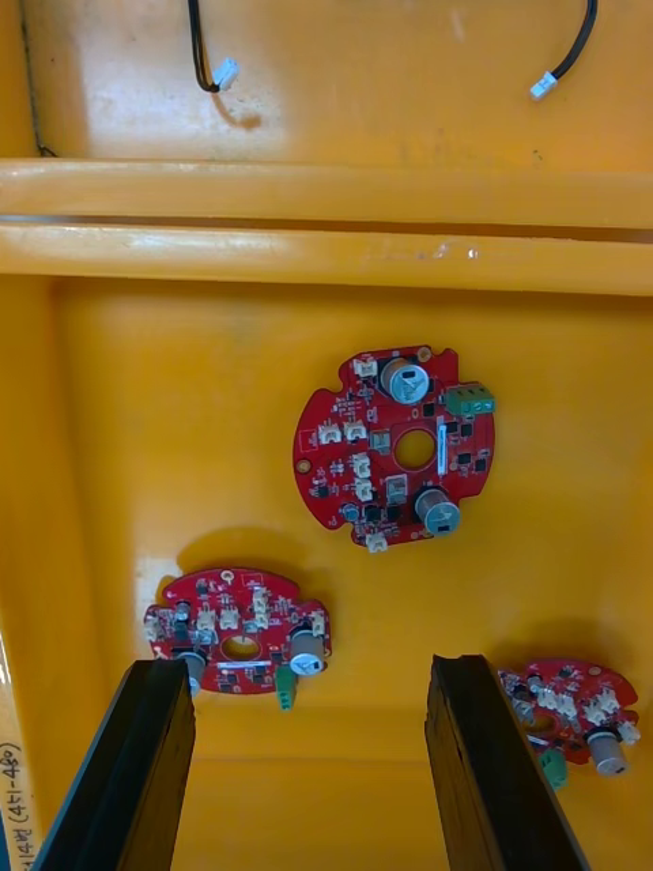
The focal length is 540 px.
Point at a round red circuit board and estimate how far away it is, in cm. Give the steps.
Location: (346, 455)
Edge pixels: (294, 449), (493, 449)
Size in the image = 493 - 294 = 199 px
Actual size ≈ 9.1 cm
Distance = focal length × actual size / size in the image = 540 × 9.1 / 199 = 24.7 cm
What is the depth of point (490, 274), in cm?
15.9
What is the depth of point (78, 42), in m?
0.196
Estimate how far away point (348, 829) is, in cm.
28.0
